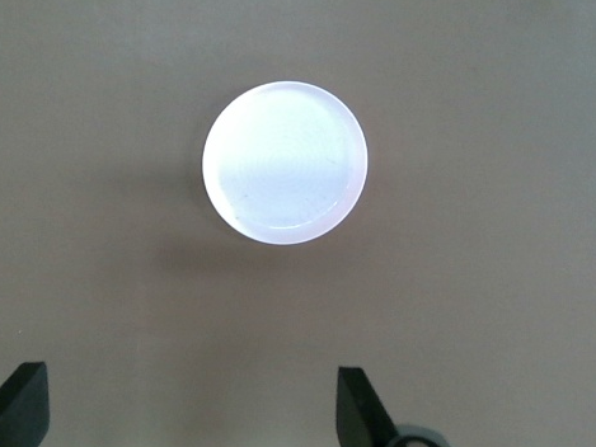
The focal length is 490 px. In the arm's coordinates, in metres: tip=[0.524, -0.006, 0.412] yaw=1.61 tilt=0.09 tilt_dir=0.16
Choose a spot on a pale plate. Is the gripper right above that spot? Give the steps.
Pale plate: pixel (285, 161)
Where the gripper would land: (212, 178)
Offset right in the image: about 0.085 m
Offset up in the image: about 0.017 m
Image right, in the arm's axes = (cos(yaw), sin(yaw)) = (cos(1.61), sin(1.61)) = (-0.039, 0.999)
Image up, in the arm's axes = (-sin(yaw), cos(yaw)) = (-0.999, -0.039)
Move = offset right * image right + offset up * image up = 0.085 * (-0.039, 0.999) + 0.017 * (-0.999, -0.039) = (-0.020, 0.084) m
Target = tip + move = (0.524, -0.006) + (-0.020, 0.084) = (0.504, 0.078) m
Length of the move = sqrt((-0.020)^2 + 0.084^2) = 0.086 m
Lined up (within 0.02 m)? 0.086 >= 0.02, so no
